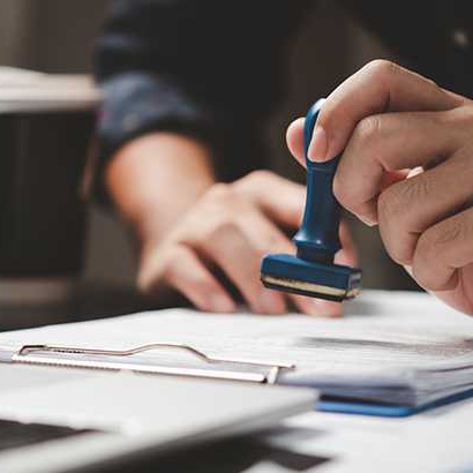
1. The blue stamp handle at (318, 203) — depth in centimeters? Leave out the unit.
40.4
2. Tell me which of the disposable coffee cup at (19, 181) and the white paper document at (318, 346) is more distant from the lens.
disposable coffee cup
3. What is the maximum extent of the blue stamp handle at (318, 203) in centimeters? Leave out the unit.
7.3
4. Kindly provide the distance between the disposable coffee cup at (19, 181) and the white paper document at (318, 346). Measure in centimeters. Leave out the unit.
26.1
